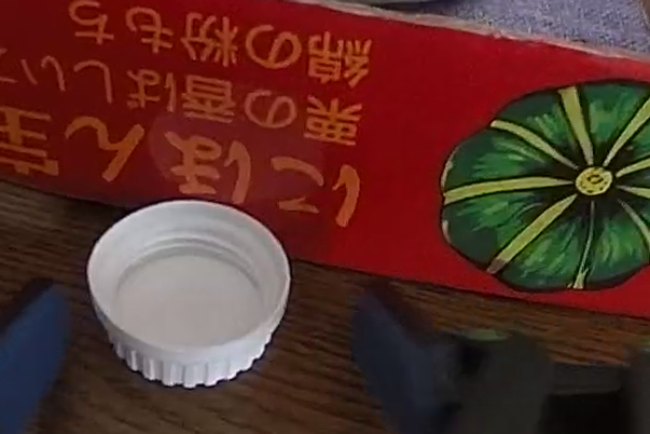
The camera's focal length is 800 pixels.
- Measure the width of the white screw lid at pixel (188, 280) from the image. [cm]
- 4.0 centimetres
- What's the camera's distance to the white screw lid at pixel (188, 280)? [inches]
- 6.5 inches
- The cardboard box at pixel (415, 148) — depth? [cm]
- 15.4 centimetres
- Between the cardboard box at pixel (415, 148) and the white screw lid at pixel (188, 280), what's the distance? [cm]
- 5.4 centimetres
